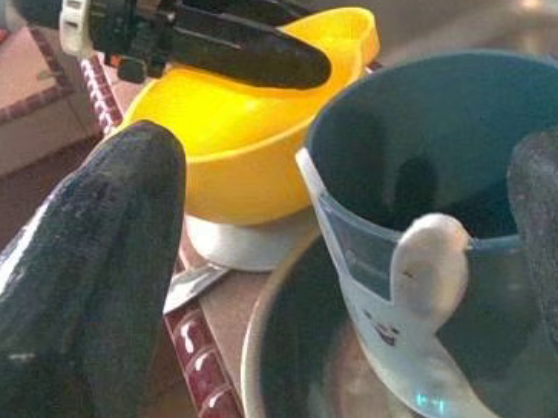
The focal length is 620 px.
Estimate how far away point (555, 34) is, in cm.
62.2
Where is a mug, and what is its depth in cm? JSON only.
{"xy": [405, 155], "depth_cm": 20.7}
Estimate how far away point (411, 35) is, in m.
0.62
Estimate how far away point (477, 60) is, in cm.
19.0
